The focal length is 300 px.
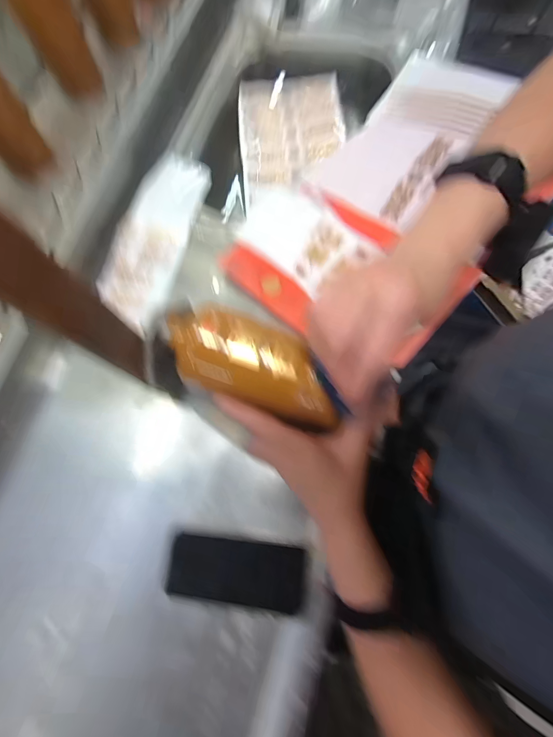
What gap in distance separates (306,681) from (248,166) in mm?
713

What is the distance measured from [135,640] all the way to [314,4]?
1072 millimetres

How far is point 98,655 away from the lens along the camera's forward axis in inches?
11.85

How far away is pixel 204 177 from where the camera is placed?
49.7 cm

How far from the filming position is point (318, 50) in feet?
1.97

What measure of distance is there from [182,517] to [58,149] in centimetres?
61.0

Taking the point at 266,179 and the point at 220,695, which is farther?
the point at 266,179

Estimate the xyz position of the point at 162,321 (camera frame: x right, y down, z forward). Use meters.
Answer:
(-0.112, -0.041, 0.283)

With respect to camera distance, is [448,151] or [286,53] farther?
[286,53]

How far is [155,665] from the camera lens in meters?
0.28

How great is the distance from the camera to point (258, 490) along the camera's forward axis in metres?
0.35

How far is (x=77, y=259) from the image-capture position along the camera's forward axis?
1.481 feet

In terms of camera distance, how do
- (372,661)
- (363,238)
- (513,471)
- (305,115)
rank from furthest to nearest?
(305,115) > (363,238) > (372,661) > (513,471)

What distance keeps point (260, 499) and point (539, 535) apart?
251 mm

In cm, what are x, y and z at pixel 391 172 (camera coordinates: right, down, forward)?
(18.2, -31.5, 53.3)

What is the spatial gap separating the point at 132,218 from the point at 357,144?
377 mm

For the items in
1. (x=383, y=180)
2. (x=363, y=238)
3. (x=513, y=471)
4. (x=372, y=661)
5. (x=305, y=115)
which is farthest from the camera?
(x=305, y=115)

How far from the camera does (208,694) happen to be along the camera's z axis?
27.7cm

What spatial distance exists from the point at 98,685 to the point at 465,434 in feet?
1.52

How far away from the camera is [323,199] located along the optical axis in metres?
0.46

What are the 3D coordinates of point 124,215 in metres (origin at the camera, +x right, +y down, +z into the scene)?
(-0.246, -0.237, 0.477)

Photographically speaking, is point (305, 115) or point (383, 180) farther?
point (305, 115)

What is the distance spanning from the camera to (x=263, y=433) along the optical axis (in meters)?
0.27
